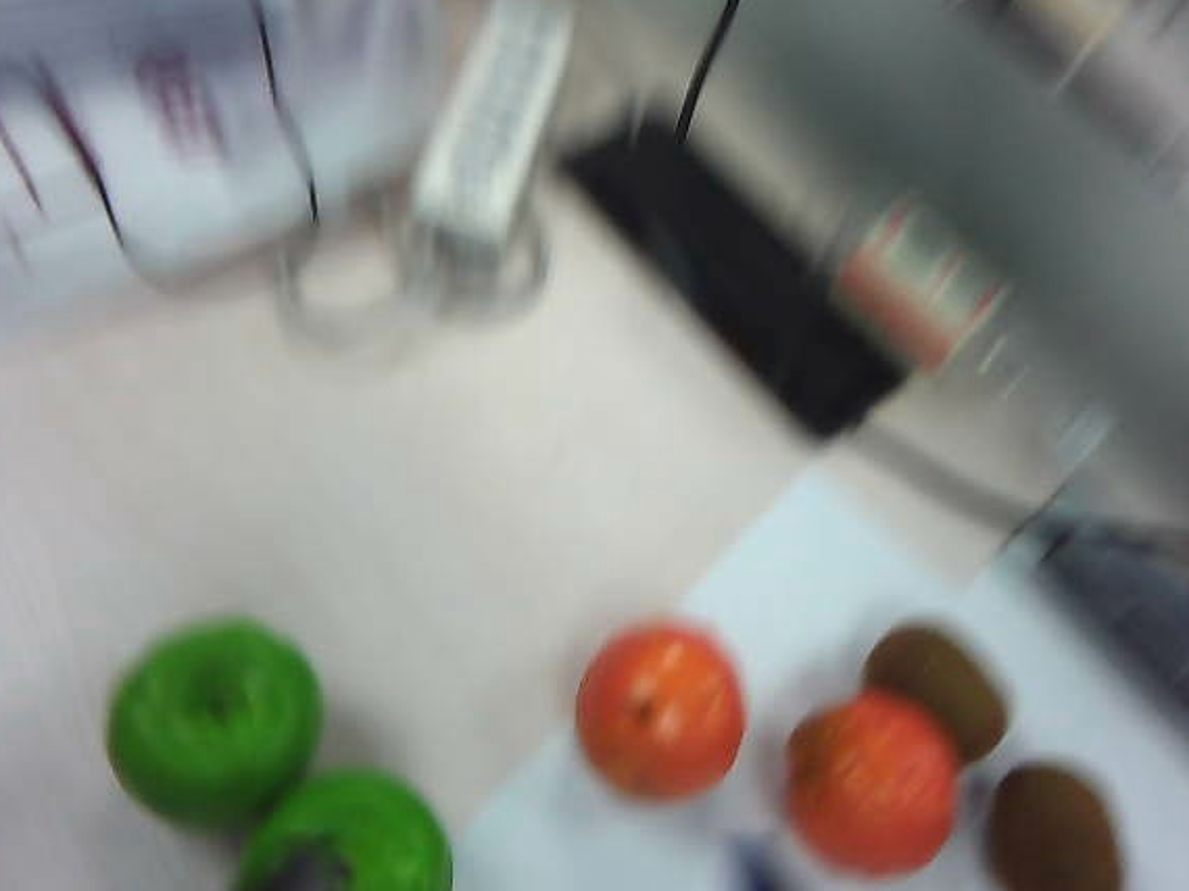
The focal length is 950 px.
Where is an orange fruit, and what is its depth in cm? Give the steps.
Position in the image: (660, 706)
Opposite edges: (661, 622), (661, 800)
Size in the image = 800 - 622 = 178 px
True size: about 7.2 cm
Depth = focal length * true size / size in the image = 950 * 7.2 / 178 = 38.4 cm
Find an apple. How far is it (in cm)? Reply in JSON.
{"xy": [355, 867], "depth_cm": 33.1}
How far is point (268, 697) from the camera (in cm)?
35.5
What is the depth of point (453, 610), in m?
0.450
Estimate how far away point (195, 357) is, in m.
0.476
